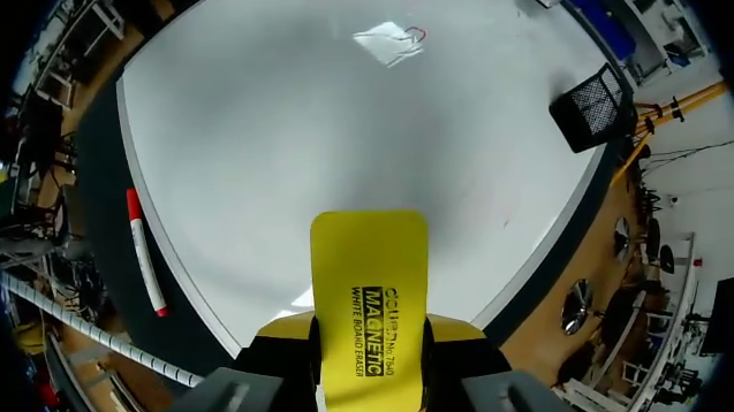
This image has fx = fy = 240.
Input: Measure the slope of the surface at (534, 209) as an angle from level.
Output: 0 degrees
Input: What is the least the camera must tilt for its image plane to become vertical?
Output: 82 degrees
